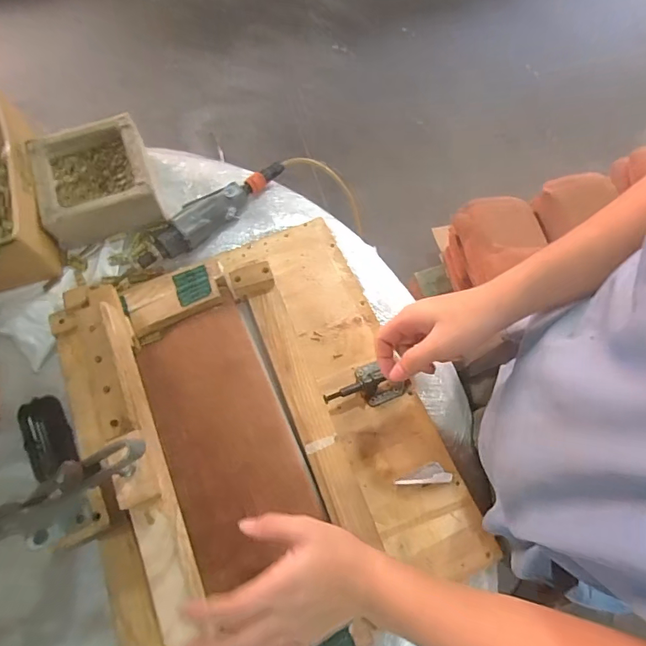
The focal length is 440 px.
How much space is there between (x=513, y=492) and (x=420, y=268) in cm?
125.0

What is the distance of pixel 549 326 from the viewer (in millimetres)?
419

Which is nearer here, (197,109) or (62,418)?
(62,418)

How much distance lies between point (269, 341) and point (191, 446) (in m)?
0.165

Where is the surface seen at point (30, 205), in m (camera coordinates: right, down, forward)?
(-0.418, -0.169, 0.630)

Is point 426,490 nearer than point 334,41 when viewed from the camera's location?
Yes

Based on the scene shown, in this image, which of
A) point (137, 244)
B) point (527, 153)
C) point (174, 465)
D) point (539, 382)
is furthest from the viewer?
point (527, 153)

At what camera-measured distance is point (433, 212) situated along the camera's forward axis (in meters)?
1.547

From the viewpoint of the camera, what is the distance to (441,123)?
1.908m

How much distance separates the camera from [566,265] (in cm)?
39.5

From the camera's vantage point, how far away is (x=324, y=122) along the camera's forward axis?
1998 millimetres

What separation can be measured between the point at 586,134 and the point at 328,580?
205.2 centimetres

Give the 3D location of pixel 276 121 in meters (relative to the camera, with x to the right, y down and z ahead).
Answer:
(-0.214, -0.925, 2.025)

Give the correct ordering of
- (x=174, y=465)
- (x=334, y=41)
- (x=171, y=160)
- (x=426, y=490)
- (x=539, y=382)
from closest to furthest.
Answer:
(x=539, y=382) < (x=174, y=465) < (x=426, y=490) < (x=171, y=160) < (x=334, y=41)

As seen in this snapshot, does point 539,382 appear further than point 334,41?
No

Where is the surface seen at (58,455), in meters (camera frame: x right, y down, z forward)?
(-0.346, 0.173, 0.577)

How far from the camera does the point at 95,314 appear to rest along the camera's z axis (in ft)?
1.662

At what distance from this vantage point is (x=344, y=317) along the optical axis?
650 millimetres

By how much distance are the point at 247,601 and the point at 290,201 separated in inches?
23.26

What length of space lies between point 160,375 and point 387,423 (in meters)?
0.301

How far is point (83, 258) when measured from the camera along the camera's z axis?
27.27 inches

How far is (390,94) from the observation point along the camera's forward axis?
190.6 cm

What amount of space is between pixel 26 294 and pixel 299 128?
1640 mm
